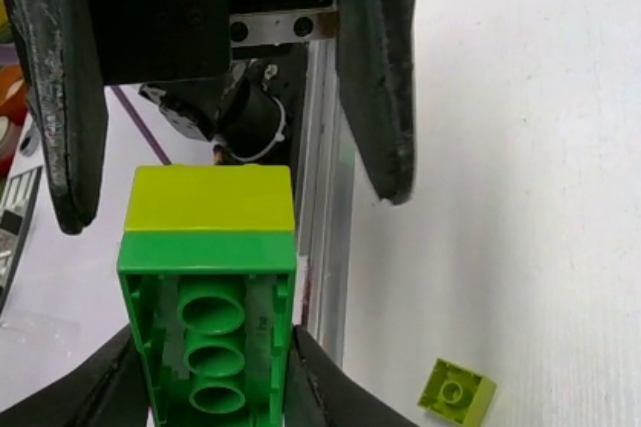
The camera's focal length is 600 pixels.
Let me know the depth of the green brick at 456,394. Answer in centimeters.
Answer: Approx. 35.4 centimeters.
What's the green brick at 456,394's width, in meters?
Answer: Approx. 0.035 meters.
